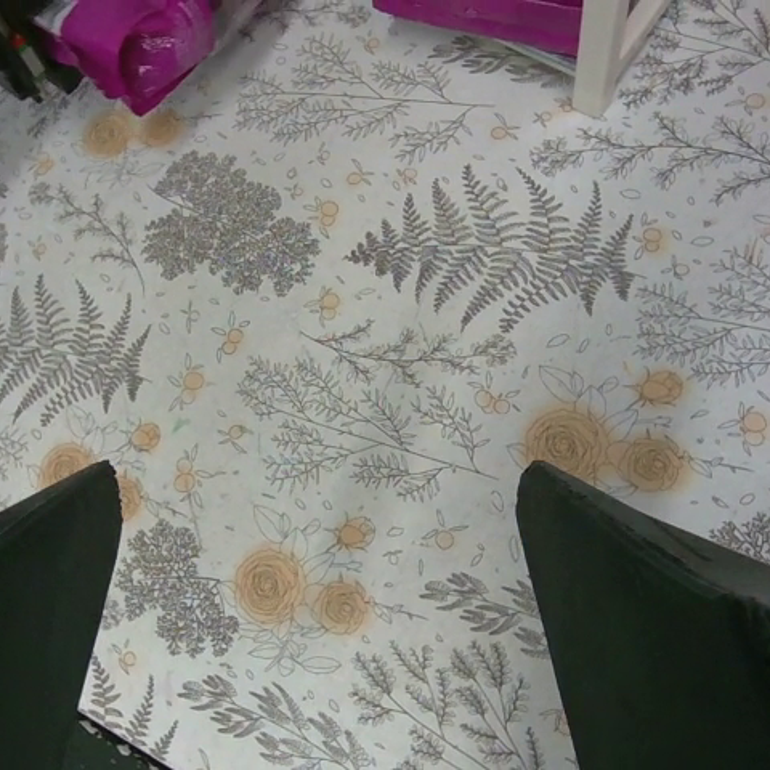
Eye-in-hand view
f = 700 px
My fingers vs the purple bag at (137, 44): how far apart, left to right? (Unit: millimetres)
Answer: 102 mm left
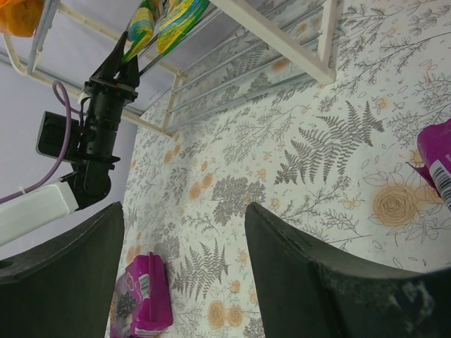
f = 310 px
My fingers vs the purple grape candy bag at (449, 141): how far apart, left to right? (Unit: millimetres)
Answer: 194 mm right
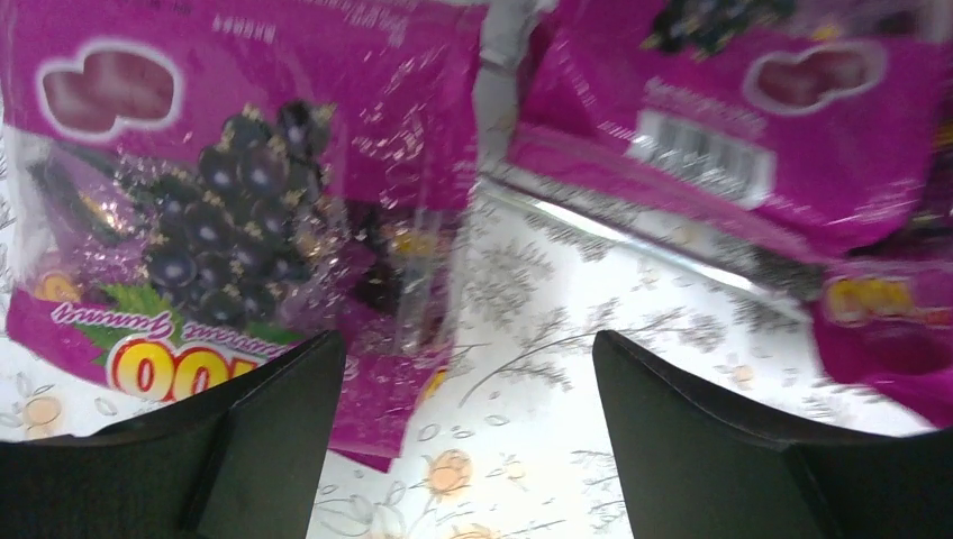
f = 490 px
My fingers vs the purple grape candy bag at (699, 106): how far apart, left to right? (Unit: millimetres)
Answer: 72 mm right
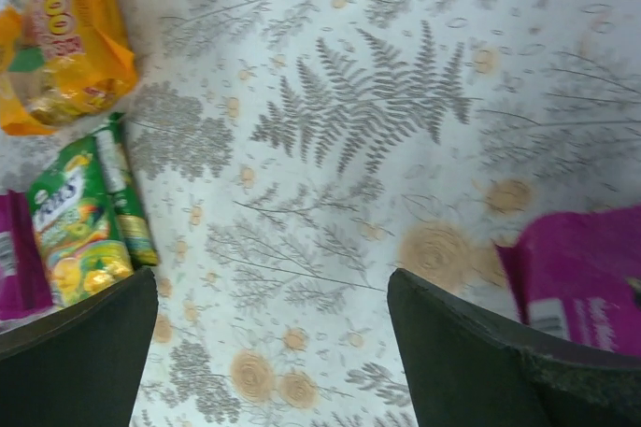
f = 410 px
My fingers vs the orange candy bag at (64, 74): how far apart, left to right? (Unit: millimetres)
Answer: 182 mm left
